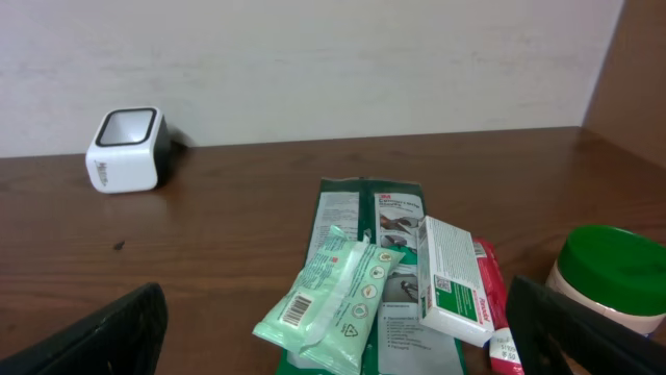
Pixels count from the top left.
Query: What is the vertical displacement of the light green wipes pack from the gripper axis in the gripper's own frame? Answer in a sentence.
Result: The light green wipes pack is 0.13 meters down.
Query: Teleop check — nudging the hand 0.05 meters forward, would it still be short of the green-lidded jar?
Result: Yep
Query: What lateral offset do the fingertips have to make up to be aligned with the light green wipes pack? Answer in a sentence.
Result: It comes to 0.01 meters left.
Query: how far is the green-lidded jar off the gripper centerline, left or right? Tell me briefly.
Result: Maybe 0.19 meters right.
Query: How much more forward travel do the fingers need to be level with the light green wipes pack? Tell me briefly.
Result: 0.11 meters along the approach axis.
